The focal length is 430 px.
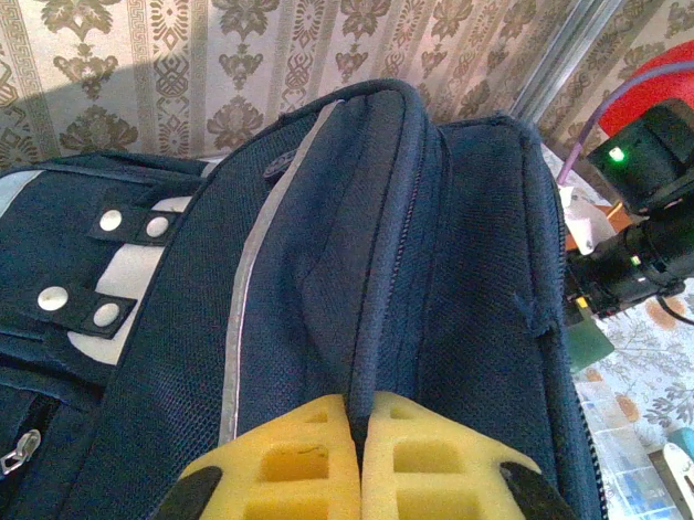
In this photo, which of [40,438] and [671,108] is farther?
[671,108]

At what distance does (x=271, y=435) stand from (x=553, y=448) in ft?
0.183

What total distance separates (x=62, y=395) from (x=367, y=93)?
0.239 m

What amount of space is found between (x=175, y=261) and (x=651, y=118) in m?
0.321

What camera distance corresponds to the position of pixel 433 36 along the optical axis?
564 mm

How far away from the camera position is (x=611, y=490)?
1.166 ft

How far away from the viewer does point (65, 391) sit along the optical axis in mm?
250

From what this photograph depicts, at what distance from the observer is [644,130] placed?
299mm

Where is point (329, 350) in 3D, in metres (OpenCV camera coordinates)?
(-0.004, 0.022, 0.106)

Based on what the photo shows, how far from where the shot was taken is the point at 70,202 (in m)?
0.306

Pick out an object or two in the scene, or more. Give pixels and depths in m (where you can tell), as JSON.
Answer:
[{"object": "white patches", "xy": [118, 275]}, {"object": "student bag", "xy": [460, 271], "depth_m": 0.118}]

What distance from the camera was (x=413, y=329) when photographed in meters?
0.110

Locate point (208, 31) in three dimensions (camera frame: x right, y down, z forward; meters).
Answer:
(-0.131, -0.216, 0.404)

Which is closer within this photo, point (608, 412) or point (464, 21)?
point (608, 412)

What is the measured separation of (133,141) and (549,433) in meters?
0.473

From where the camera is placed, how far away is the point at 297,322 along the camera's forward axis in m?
0.121

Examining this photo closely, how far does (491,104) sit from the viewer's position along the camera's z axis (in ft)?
2.485

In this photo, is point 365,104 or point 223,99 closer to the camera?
point 365,104
